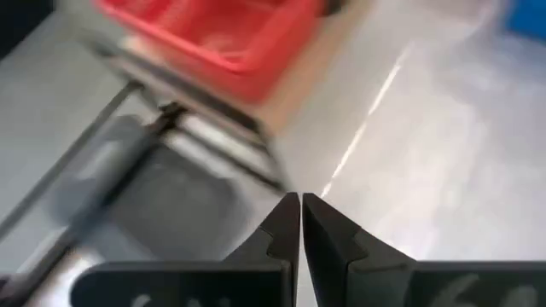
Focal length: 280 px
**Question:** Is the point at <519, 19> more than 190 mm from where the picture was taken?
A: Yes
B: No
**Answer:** A

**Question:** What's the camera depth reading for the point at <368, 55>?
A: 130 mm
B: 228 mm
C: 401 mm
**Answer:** C

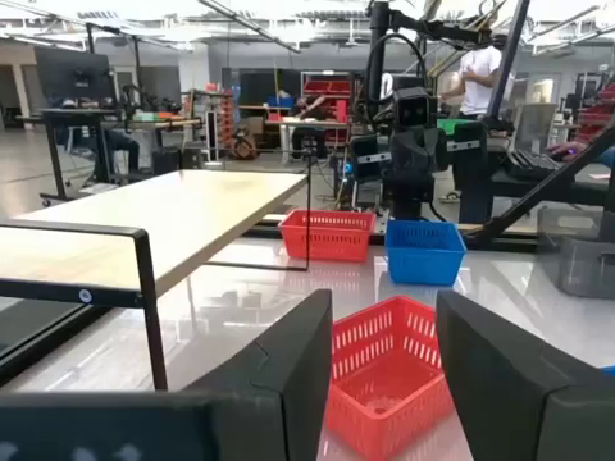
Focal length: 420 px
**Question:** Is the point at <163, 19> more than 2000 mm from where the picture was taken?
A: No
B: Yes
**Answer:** B

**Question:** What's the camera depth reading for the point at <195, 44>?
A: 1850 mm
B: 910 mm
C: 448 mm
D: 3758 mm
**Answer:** D

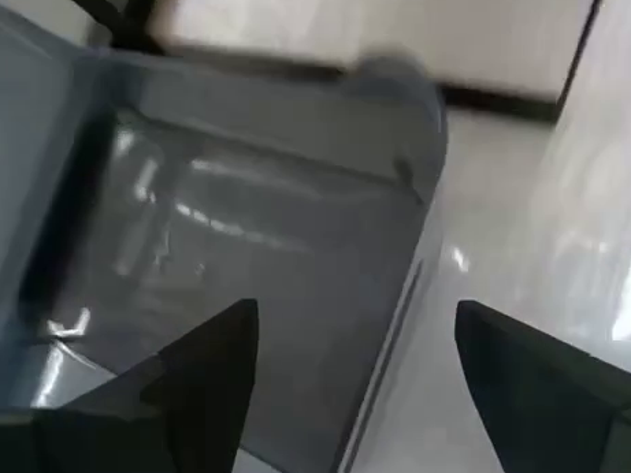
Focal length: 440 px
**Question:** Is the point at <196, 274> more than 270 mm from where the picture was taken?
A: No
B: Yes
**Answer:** A

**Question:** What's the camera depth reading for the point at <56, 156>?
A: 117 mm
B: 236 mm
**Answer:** B

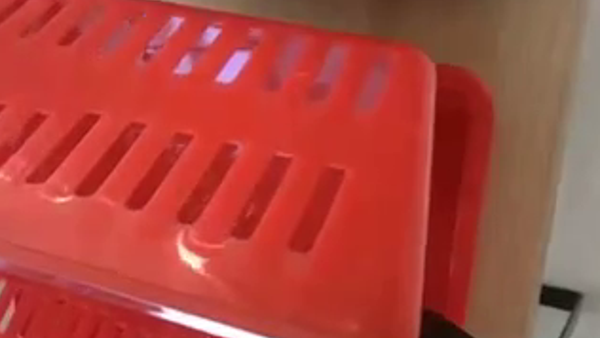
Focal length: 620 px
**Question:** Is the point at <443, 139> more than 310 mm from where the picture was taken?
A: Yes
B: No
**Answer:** B

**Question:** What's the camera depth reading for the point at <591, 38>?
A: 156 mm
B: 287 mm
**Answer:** B

